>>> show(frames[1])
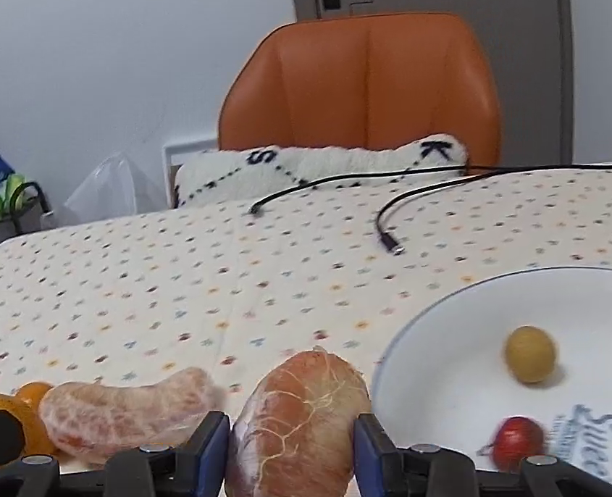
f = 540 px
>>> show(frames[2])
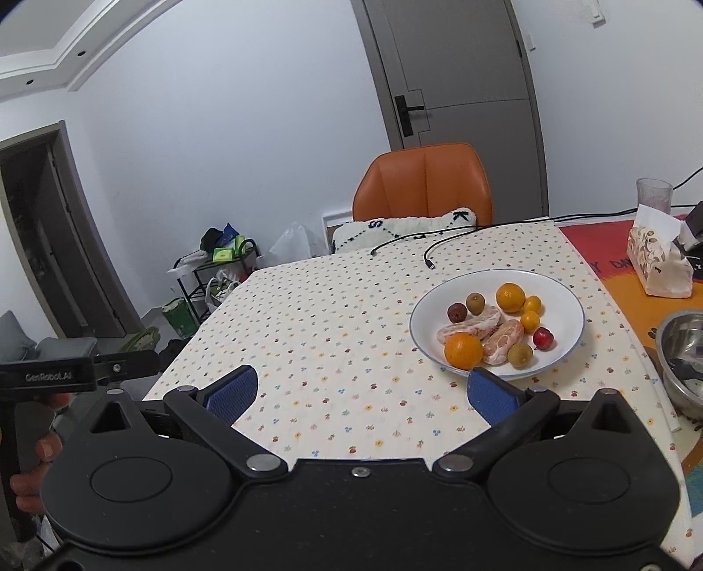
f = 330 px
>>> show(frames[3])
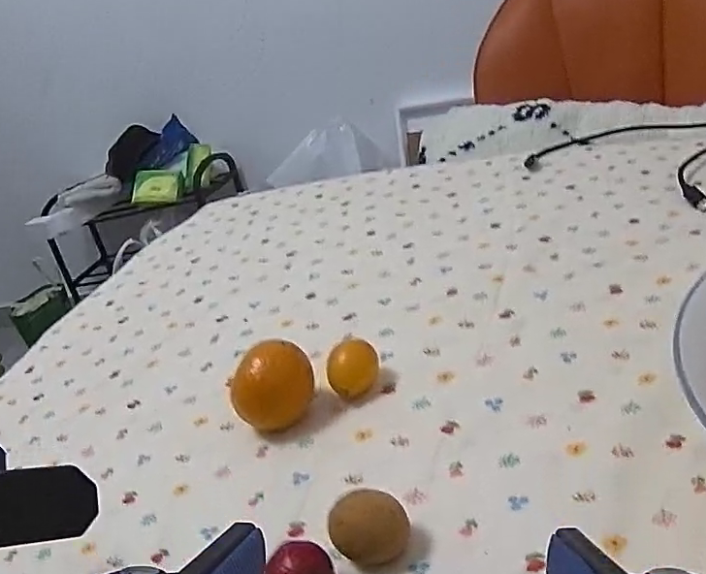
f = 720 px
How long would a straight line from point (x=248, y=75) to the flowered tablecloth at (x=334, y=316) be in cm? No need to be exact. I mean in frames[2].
Just about 181 centimetres.
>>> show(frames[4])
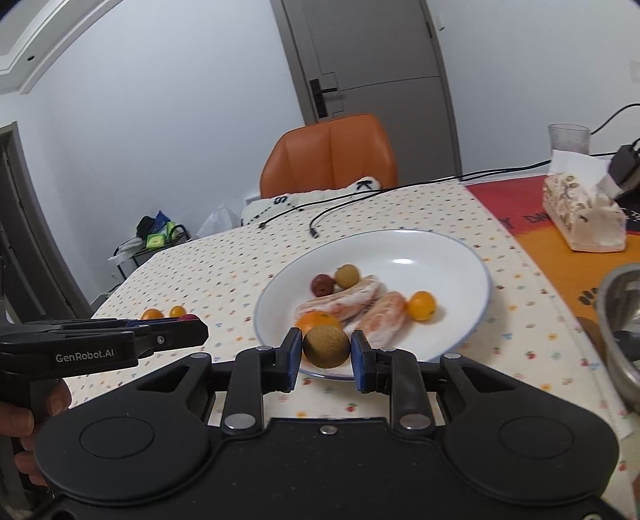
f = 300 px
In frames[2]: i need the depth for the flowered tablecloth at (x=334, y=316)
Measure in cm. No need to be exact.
The depth is 51 centimetres.
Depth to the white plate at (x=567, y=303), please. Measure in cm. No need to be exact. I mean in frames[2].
34 centimetres.
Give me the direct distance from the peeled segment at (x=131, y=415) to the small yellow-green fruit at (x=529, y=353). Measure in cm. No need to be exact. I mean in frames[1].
About 19 centimetres.
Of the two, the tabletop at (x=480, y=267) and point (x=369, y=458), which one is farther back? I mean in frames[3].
The tabletop at (x=480, y=267) is the farther one.
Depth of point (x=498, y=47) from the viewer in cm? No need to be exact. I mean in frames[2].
Point (x=498, y=47) sits about 131 centimetres away.
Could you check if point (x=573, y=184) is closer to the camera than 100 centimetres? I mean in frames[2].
no
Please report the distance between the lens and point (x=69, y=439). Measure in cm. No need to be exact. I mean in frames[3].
35 centimetres, roughly.
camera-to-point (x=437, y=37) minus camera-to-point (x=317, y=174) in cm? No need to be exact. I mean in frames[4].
By about 31 centimetres.
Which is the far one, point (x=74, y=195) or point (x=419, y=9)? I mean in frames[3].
I'd go with point (x=74, y=195).
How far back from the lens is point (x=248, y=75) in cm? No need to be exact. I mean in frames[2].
Maybe 157 centimetres.
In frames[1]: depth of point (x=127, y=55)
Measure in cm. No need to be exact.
About 163 centimetres.
